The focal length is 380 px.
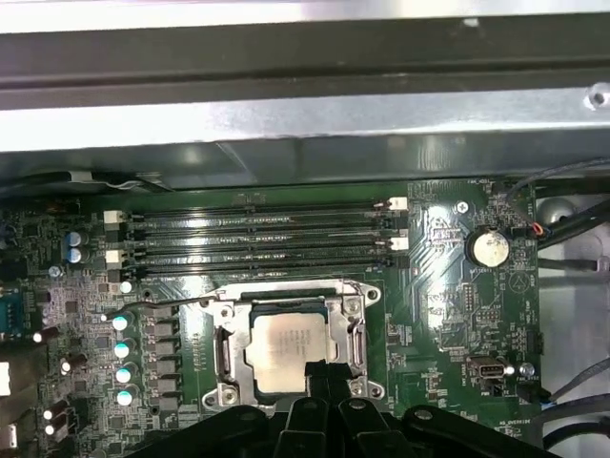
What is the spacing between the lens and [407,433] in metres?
0.106

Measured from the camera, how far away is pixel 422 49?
62 mm

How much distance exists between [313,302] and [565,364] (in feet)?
0.541

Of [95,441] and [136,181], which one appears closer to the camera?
[136,181]

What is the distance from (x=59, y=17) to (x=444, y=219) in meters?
0.197

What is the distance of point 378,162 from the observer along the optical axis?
0.157 metres

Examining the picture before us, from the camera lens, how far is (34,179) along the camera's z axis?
0.154 m

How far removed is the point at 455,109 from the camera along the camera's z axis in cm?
6.4

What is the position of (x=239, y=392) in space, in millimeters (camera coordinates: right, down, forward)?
(-36, 89, 210)

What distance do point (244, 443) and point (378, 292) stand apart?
0.129 meters

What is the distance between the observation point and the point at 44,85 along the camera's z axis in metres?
0.062

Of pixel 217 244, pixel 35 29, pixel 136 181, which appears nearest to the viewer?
pixel 35 29

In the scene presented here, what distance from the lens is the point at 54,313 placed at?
21.2 cm

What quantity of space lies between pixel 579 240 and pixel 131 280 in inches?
10.62

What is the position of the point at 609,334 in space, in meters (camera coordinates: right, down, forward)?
(0.189, 0.062, 0.231)

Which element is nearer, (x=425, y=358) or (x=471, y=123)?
(x=471, y=123)

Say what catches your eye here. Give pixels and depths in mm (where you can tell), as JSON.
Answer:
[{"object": "thin wire lever", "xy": [180, 303]}, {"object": "green motherboard", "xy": [448, 315], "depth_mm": 216}, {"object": "cpu", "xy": [285, 347], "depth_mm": 206}]

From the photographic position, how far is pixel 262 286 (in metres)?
0.212
